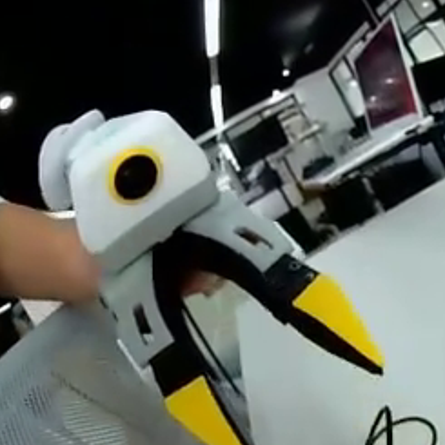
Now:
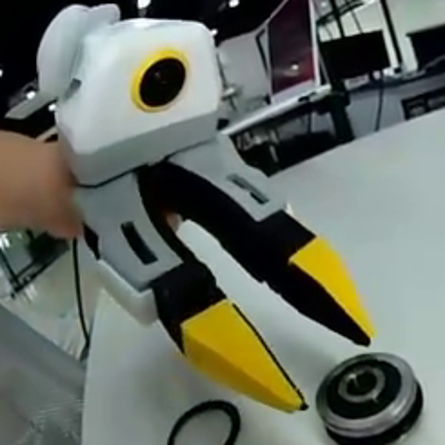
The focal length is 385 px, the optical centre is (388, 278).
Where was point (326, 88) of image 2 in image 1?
[429, 119]
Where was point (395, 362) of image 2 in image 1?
out of view
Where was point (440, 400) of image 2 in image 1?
out of view
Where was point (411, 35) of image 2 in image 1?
out of view
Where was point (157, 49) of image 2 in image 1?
moved
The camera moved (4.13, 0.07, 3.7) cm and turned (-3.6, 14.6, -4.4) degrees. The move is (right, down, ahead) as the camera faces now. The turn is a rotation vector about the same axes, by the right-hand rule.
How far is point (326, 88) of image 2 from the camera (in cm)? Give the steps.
Same point in image 1: (429, 119)
Lens distortion: too large to triangulate
Estimated depth ≈ 64.7 cm
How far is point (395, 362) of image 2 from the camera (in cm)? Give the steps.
Same point in image 1: out of view, so can't triangulate
Estimated depth ≈ 15.6 cm
